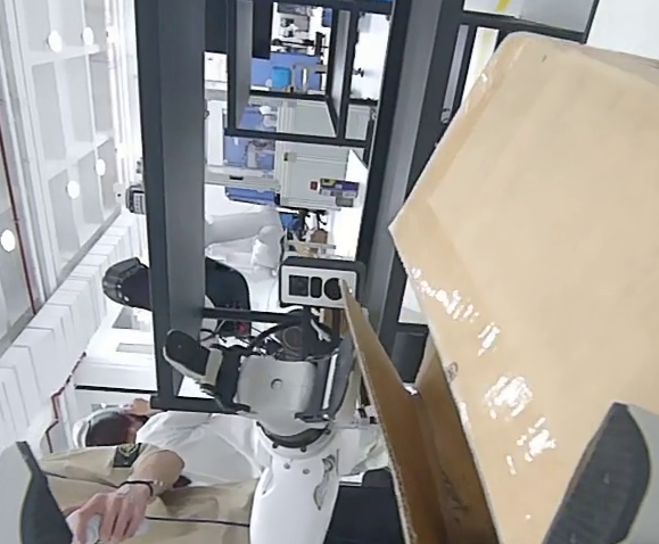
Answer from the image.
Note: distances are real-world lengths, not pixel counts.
Question: Between the spot at [594, 398] and the spot at [302, 519], what's the distance?
Answer: 47.6 cm

Question: Between the spot at [1, 49] and the spot at [369, 503], what's the distance?
Answer: 512.4 cm

Question: Between the spot at [480, 198] and the spot at [658, 228], what's the distance?
Answer: 11.1 cm

Question: delta depth the spot at [1, 49] vs the spot at [369, 503]?
Answer: 382.1 cm

Question: How far back from the lens is the spot at [658, 228]?
Answer: 15.6 cm

